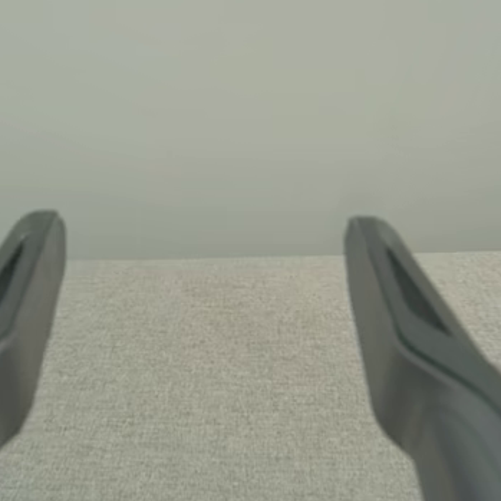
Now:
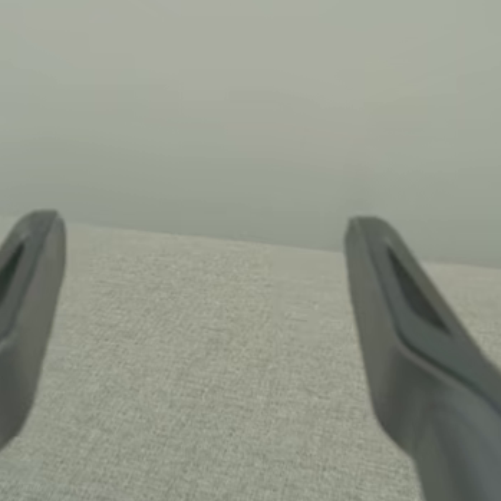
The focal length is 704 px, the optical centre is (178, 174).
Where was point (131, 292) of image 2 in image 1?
out of view
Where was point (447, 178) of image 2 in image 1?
[210, 185]
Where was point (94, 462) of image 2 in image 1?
out of view
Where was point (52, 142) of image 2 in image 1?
out of view
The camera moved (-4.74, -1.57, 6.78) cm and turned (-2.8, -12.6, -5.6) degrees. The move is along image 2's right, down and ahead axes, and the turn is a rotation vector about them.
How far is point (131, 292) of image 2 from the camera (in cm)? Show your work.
In image 1: out of view, so can't triangulate
Estimated depth ≈ 41.5 cm
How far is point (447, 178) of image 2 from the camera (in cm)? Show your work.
In image 1: (210, 185)
Lens distortion: small
Without the rotation = (210, 185) rotated by (2.8, 12.6, 5.6) degrees = (370, 161)
Parallax in x = 370 − 447 = -77 px
Pixels from centre = 370 − 178 = 192 px
Depth = (focal length × move right − pixels from centre × move ahead) ÷ parallax = (704 × (-4.74) − 192 × 6.78) ÷ (-77) = (-3336.96 − 1301.76) ÷ (-77) = -4638.72 ÷ (-77) = 60.2 cm
